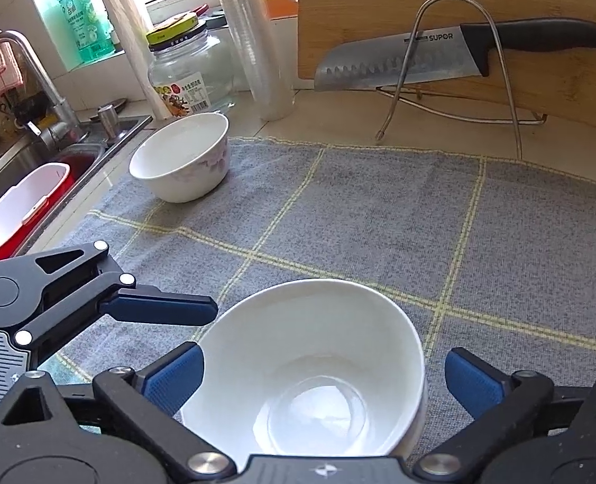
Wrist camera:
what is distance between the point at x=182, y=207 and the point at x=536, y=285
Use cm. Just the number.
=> 32.3
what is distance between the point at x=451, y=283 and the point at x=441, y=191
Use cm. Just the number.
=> 9.6
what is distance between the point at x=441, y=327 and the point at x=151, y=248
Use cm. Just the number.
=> 26.2
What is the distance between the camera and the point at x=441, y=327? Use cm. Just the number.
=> 22.9
